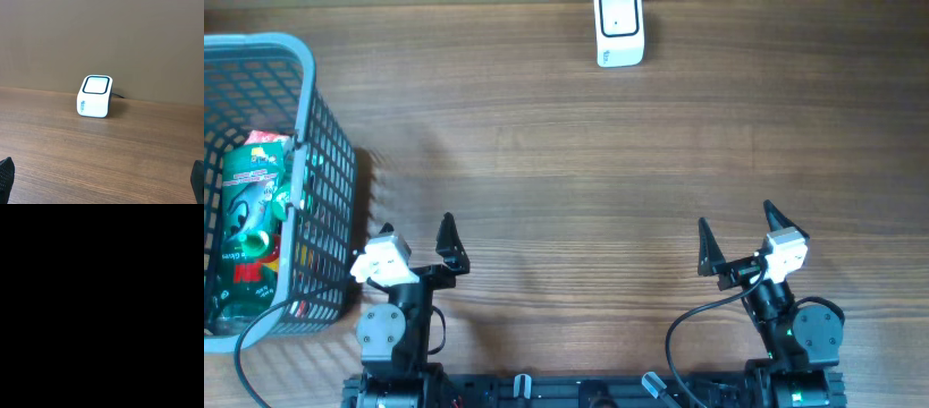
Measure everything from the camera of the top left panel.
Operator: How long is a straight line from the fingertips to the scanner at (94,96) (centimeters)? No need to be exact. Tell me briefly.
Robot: The gap is 42 centimeters.
